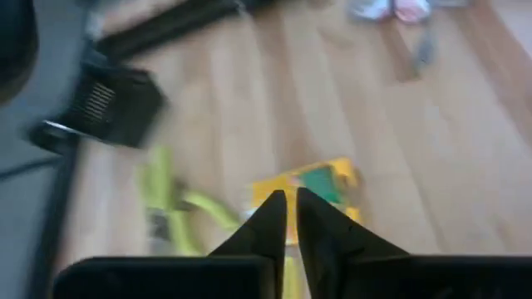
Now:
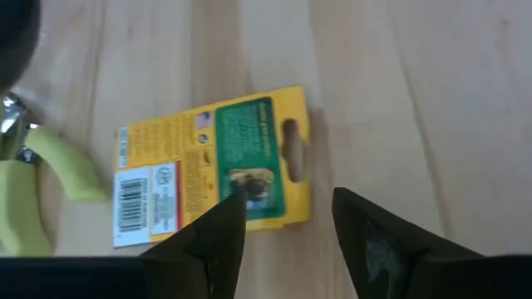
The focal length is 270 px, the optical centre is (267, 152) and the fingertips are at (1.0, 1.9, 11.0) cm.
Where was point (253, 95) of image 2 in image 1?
[322, 165]
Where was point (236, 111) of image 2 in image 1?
[315, 173]
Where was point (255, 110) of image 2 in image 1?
[326, 172]
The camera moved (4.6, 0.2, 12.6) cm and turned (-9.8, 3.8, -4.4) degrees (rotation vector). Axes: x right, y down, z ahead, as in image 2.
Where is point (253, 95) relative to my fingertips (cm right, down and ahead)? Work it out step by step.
Same point in image 1: (322, 165)
Lens distortion: small
Without the rotation = (322, 165) rotated by (9.8, -3.8, 4.4) degrees = (304, 122)
Parallax in x = 304 − 253 = 51 px
Pixels from centre = 304 − 267 = 37 px
Depth = (focal length × move right − pixels from centre × move ahead) / parallax = (270 × 4.6 − 37 × 12.6) / 51 = (1242 − 466.2) / 51 = 775.8 / 51 = 15.2 cm
Right of the camera = (x − centre x) × depth / focal length = (253 − 267) × 15.2 / 270 = -0.8 cm
Down from the camera = (y − centre y) × depth / focal length = (95 − 152) × 15.2 / 270 = -3.2 cm
Offset = (right, down, depth) − fingertips = (-0.8, -3.2, 15.2) − (1.0, 1.9, 11.0) = (-1.8, -5.1, 4.2) cm
If I closed now, would that point be between the fingertips? no
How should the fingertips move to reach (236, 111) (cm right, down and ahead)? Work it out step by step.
Same point in image 1: (315, 173)
Lens distortion: small
Without the rotation = (315, 173) rotated by (9.8, -3.8, 4.4) degrees = (297, 130)
Parallax in x = 297 − 236 = 61 px
Pixels from centre = 297 − 267 = 30 px
Depth = (focal length × move right − pixels from centre × move ahead) / parallax = (270 × 4.6 − 30 × 12.6) / 61 = (1242 − 378) / 61 = 864 / 61 = 14.2 cm
Right of the camera = (x − centre x) × depth / focal length = (236 − 267) × 14.2 / 270 = -1.6 cm
Down from the camera = (y − centre y) × depth / focal length = (111 − 152) × 14.2 / 270 = -2.2 cm
Offset = (right, down, depth) − fingertips = (-1.6, -2.2, 14.2) − (1.0, 1.9, 11.0) = (-2.6, -4.1, 3.2) cm
If I closed now, would that point be between the fingertips? no
